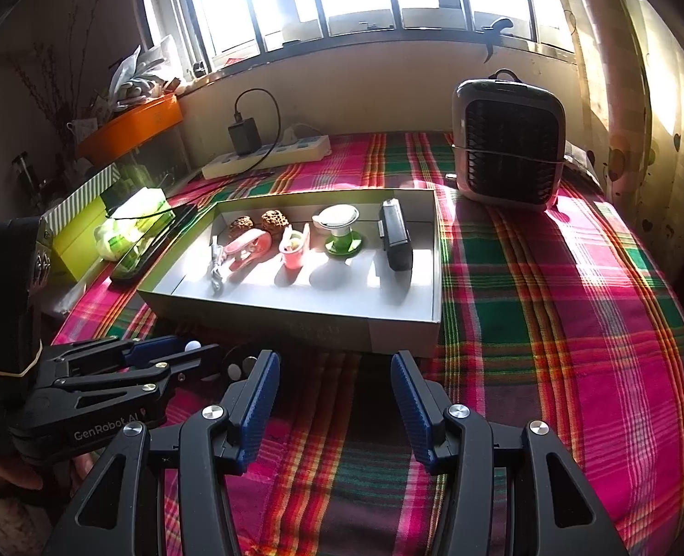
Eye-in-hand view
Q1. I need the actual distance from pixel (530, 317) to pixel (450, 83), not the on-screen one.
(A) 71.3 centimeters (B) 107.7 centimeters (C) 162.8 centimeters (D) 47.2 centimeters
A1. D

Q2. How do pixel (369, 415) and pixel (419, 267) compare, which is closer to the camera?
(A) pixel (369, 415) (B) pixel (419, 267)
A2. A

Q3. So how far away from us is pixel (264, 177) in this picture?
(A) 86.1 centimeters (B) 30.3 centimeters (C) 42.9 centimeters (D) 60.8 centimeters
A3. C

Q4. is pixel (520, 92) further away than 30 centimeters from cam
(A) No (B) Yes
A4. A

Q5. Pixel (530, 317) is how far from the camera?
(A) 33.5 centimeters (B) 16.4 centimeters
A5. B

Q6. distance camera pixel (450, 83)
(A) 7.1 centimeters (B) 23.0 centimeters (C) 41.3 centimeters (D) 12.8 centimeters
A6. C

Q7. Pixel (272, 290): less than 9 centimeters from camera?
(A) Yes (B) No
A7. B

